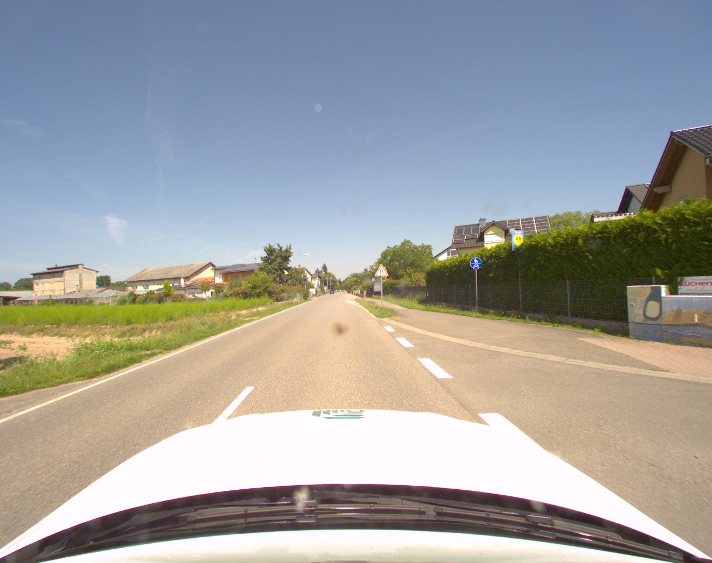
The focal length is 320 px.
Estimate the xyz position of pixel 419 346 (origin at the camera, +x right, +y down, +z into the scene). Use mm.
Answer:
(1599, 1674, 8580)

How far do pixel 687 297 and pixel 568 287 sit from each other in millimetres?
3520

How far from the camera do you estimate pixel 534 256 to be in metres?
13.2

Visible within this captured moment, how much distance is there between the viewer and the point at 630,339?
30.1ft

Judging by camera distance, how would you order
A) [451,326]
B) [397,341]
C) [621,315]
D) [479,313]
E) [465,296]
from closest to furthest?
[397,341] < [621,315] < [451,326] < [479,313] < [465,296]

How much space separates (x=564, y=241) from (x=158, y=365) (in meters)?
12.8

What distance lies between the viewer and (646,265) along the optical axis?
30.7 ft

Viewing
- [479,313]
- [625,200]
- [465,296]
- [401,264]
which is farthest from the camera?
[401,264]

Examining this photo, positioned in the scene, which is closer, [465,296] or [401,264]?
[465,296]

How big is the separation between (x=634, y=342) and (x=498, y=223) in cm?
4063

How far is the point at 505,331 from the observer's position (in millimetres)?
10793

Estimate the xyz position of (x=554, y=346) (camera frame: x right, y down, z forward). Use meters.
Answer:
(4.74, 1.56, 8.17)

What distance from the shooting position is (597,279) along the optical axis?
10.6 m

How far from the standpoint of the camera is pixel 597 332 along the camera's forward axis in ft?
33.3

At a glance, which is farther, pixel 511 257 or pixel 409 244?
pixel 409 244

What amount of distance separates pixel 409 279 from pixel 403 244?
58.3 feet

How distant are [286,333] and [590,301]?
10.0 meters

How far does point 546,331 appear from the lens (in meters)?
10.5

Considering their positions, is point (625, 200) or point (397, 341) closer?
point (397, 341)

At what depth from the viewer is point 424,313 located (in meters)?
19.7

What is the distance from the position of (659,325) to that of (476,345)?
14.9 feet

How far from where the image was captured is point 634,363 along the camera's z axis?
657cm

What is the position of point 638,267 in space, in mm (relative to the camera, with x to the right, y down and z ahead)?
(7690, -377, 9502)
